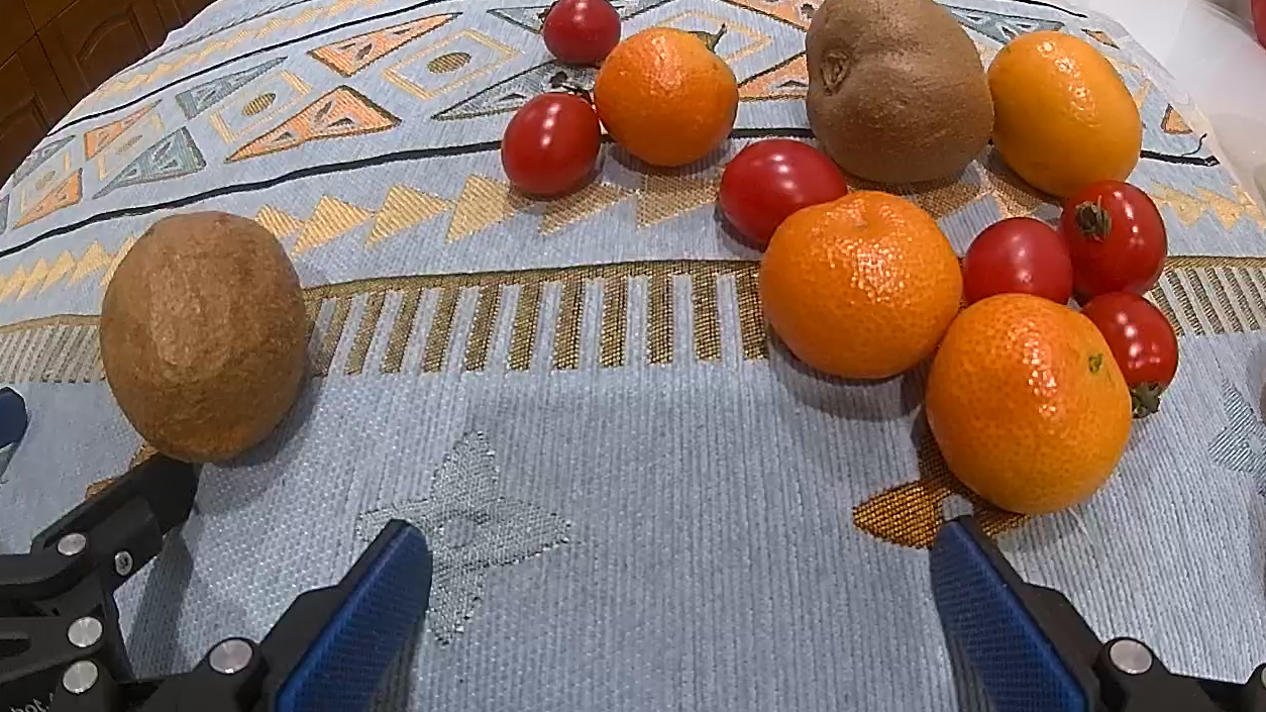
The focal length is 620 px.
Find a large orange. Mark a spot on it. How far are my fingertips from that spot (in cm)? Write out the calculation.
Where the fingertips would meet: pixel (681, 525), depth ≈ 12.9 cm
Large orange: pixel (857, 277), depth ≈ 11.5 cm
Forward = object depth - fingertip depth = 11.5 - 12.9 = -1.4 cm
Right of the fingertips ≈ 3.4 cm
Down from the fingertips ≈ -5.1 cm
Distance = sqrt(forward^2 + right^2 + down^2) = sqrt((-1.4)^2 + 3.4^2 + (-5.1)^2) = 6.3 cm
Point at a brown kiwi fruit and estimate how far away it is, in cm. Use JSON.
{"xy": [897, 99], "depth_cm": 14.2}
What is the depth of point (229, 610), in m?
0.100
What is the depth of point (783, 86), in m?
0.207
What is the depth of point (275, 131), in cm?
20.9
